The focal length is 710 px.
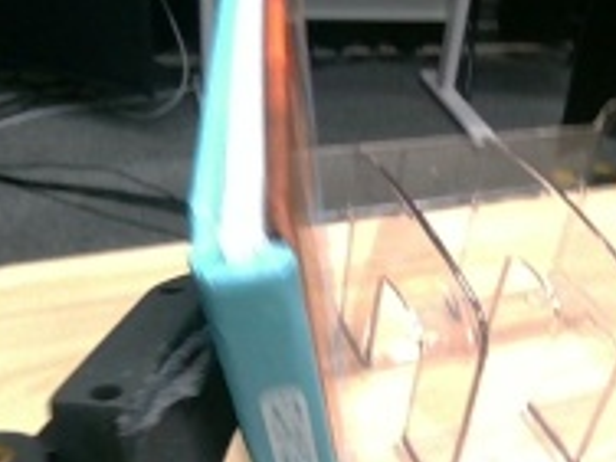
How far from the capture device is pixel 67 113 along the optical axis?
2099 mm

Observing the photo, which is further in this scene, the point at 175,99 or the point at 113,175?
the point at 175,99

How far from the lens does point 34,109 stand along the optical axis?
209.4 centimetres

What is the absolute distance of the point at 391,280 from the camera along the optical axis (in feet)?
1.152

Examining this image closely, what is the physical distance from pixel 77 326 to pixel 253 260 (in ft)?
1.289

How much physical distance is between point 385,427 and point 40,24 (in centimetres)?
183.8

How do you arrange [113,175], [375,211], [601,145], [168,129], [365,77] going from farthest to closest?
1. [365,77]
2. [168,129]
3. [113,175]
4. [601,145]
5. [375,211]

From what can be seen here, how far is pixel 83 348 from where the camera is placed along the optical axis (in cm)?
42.0

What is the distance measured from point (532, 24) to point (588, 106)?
116.9cm

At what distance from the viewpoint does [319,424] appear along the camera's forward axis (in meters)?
0.080

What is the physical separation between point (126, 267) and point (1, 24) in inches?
67.64

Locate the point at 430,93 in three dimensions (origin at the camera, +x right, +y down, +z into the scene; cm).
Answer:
(41.8, -46.1, 240.0)

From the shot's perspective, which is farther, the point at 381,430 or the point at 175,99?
the point at 175,99

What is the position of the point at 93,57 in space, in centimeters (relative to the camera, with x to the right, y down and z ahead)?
(-55.1, -45.0, 197.5)

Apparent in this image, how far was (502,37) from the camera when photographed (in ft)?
8.961

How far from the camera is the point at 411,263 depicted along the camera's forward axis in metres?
0.328

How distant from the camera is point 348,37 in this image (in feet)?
8.437

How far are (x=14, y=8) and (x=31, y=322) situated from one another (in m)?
1.721

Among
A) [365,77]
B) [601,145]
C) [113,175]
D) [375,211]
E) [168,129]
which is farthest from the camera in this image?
[365,77]

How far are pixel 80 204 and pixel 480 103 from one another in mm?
1329

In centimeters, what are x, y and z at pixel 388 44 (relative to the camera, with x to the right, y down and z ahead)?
(30.0, -67.9, 263.5)

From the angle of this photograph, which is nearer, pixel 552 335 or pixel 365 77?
pixel 552 335

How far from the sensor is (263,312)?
0.071 meters
